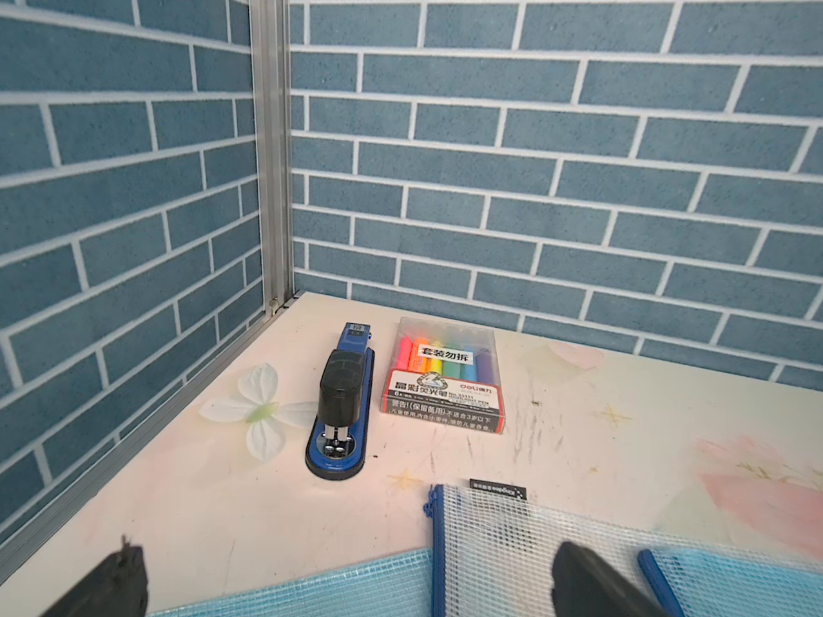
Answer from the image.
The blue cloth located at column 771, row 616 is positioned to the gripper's right.
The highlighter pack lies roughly 314 millimeters from the fingertips.
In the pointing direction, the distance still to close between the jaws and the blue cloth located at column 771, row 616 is 68 millimeters.
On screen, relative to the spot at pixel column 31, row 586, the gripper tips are higher.
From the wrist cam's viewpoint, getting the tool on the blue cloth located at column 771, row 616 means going down.
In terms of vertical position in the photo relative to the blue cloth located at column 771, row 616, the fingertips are further up.
